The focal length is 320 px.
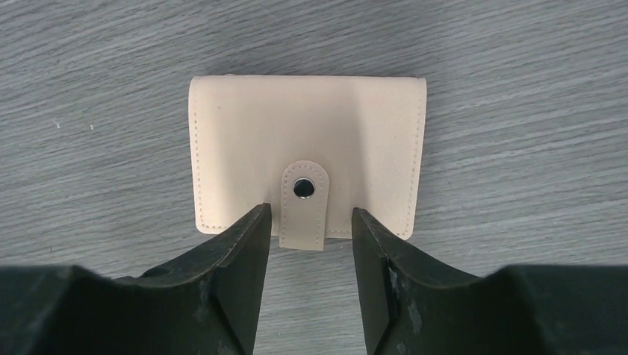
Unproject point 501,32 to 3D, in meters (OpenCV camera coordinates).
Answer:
(0.083, -0.064, 0.141)

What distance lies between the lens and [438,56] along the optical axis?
0.147 meters

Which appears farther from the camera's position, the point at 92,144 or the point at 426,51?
the point at 92,144

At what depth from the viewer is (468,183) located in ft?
0.513

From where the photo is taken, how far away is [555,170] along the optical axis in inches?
5.89

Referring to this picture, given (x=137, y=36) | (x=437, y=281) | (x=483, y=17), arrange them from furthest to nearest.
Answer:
(x=137, y=36) > (x=483, y=17) > (x=437, y=281)

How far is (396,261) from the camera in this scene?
83 millimetres

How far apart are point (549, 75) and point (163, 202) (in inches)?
7.95

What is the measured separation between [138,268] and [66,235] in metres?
0.049

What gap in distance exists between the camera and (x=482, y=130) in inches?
5.93

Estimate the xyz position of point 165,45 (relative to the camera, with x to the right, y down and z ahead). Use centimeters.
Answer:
(-7.6, -6.7, 16.3)

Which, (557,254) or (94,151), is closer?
(557,254)

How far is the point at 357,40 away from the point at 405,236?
9.5 cm

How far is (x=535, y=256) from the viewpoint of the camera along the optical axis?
0.159m

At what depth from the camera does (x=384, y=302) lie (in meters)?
0.082

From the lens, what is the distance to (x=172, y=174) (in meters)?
0.176

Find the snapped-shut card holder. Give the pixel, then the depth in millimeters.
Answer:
[243, 133], 143 millimeters

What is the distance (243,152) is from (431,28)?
0.333 ft
